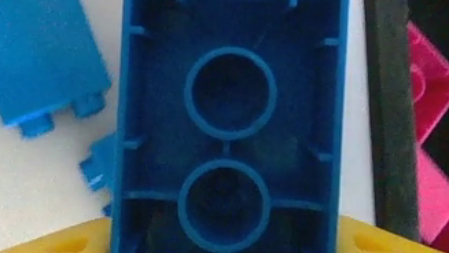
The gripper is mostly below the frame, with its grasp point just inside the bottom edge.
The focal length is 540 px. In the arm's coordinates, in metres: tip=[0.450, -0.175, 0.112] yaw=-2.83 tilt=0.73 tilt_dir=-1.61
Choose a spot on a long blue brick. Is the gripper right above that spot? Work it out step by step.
Long blue brick: pixel (228, 113)
Where the gripper would land: (216, 246)
Offset right in the picture ≈ -0.002 m
Offset up in the picture ≈ 0.022 m
Picture right, in the arm's axes = (cos(yaw), sin(yaw)) = (cos(-2.83), sin(-2.83)) = (-0.952, -0.307)
Picture up, in the arm's axes = (-sin(yaw), cos(yaw)) = (0.307, -0.952)
Move = offset right × picture right + offset up × picture up = -0.002 × (-0.952, -0.307) + 0.022 × (0.307, -0.952) = (0.009, -0.020) m
Target = tip + move = (0.450, -0.175) + (0.009, -0.020) = (0.459, -0.195) m
Length of the move = √(0.009² + (-0.020)²) = 0.022 m
Lined up (within 0.02 m)? 0.022 ≥ 0.02, so no
